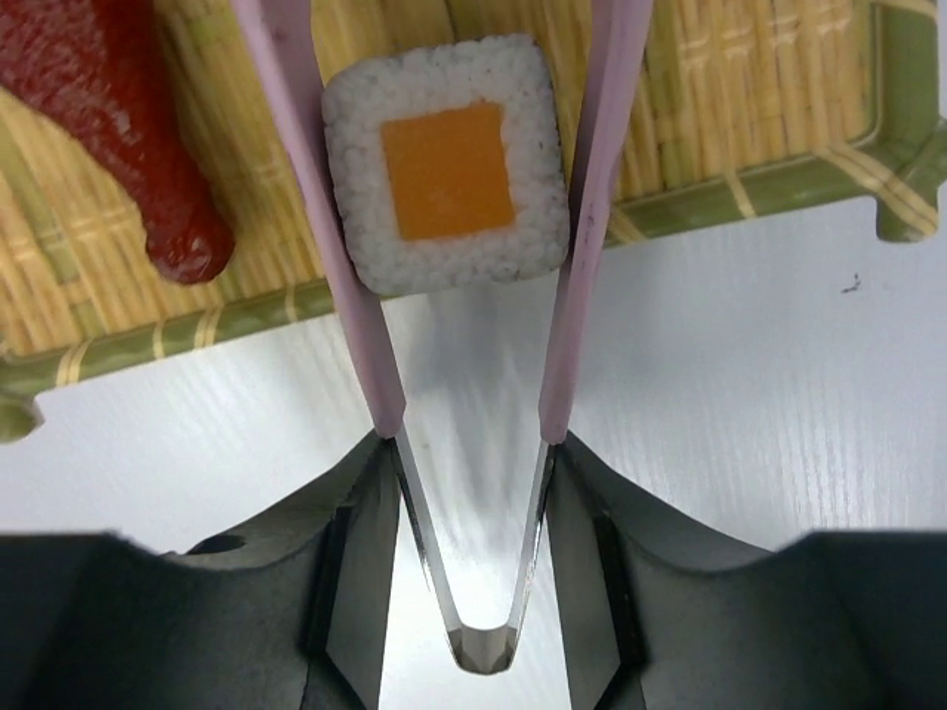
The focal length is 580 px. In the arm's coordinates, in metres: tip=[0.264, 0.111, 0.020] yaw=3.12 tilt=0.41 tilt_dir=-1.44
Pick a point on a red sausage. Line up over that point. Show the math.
Red sausage: at (80, 59)
Where the gripper would land: (475, 410)
Offset right in the picture ≈ -0.067 m
Offset up in the picture ≈ 0.088 m
Picture right, in the arm's axes = (cos(yaw), sin(yaw)) = (cos(3.12), sin(3.12)) = (-1.000, 0.022)
Picture up, in the arm's axes = (-sin(yaw), cos(yaw)) = (-0.022, -1.000)
Move = offset right · picture right + offset up · picture up = -0.067 · (-1.000, 0.022) + 0.088 · (-0.022, -1.000) = (0.065, -0.089) m
Goal = tip + move = (0.264, 0.111) + (0.065, -0.089) = (0.329, 0.022) m
Length of the move = √(0.065² + (-0.089)²) = 0.110 m
Lined up already (within 0.02 m)? 0.110 ≥ 0.02, so no
